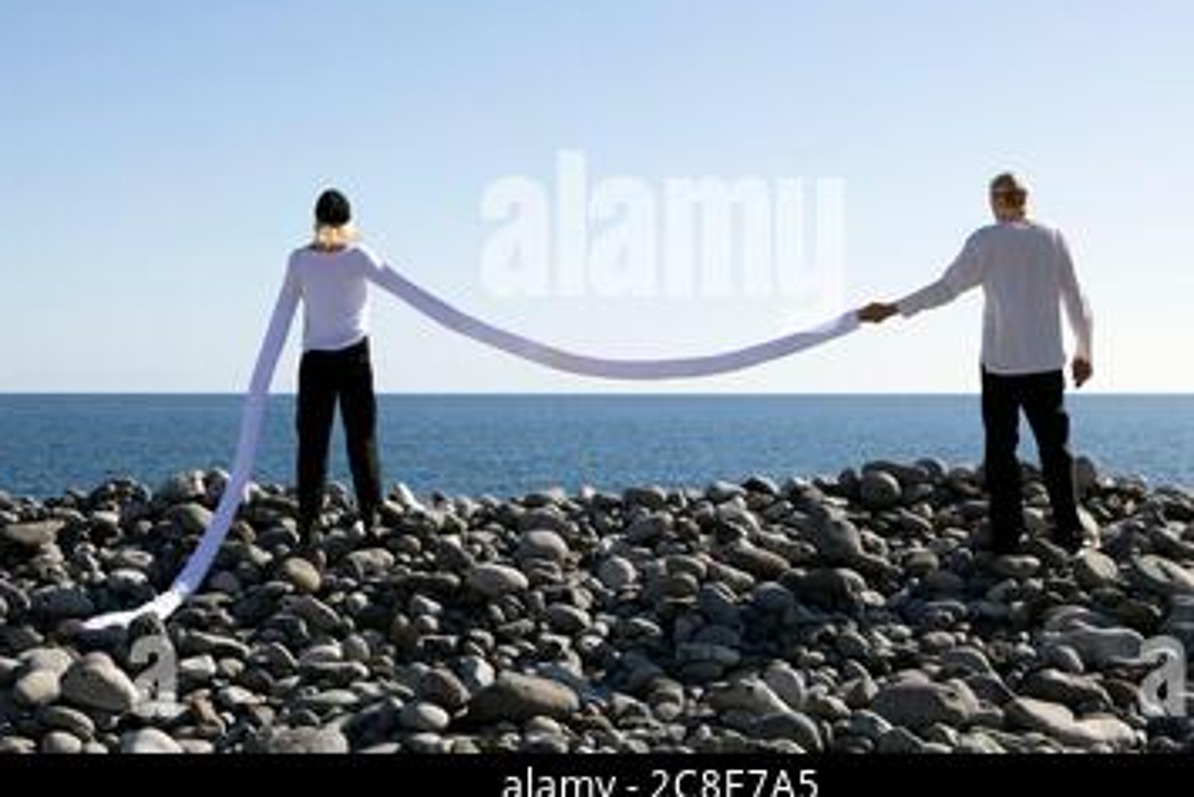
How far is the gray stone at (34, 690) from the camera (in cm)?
700.8
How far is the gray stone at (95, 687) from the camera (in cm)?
689.1
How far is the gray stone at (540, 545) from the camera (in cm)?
950.0
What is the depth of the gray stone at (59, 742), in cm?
629.3
